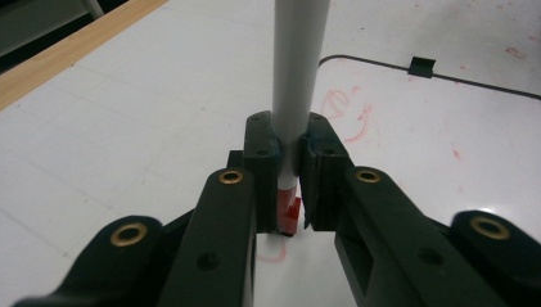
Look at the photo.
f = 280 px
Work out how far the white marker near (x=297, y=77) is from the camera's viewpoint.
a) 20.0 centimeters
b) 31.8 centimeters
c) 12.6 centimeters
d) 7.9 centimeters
d
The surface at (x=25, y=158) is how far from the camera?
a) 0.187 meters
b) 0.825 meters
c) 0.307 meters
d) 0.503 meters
a
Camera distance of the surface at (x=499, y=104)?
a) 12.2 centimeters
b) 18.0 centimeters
b
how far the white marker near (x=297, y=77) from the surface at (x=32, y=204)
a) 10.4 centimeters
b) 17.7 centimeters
b
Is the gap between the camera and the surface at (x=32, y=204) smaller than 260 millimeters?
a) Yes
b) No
a
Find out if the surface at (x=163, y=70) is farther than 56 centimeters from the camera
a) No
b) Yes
a
